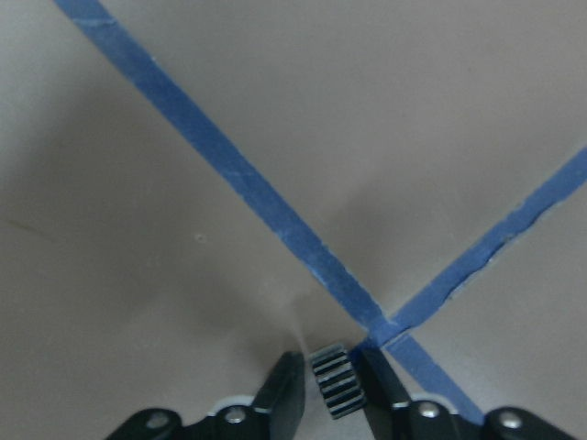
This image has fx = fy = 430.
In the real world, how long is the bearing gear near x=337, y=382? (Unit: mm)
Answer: 23 mm
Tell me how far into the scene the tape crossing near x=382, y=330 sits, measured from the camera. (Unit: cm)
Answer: 15.1 cm
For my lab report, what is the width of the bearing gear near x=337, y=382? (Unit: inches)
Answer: 0.5 in
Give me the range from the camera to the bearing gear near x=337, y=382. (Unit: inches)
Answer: 5.5 in
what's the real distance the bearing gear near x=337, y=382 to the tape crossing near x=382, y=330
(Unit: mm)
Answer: 25 mm
